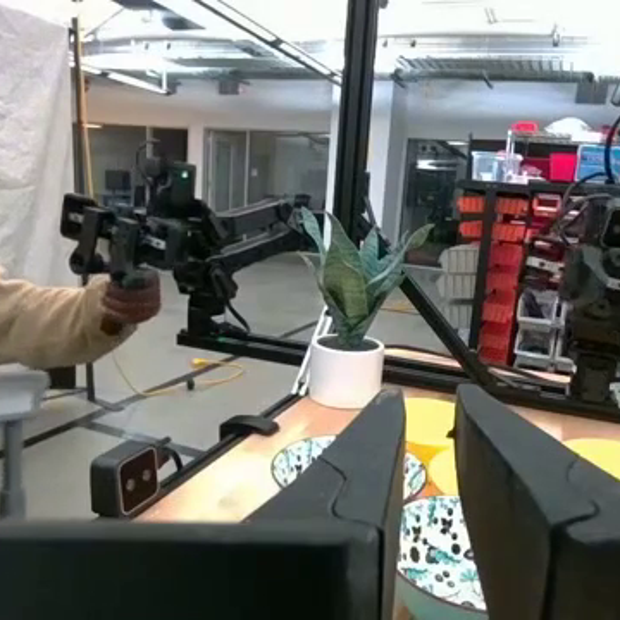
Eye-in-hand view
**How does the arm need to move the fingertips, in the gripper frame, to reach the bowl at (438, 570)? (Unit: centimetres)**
right: 3.0; down: 20.0; forward: 15.7

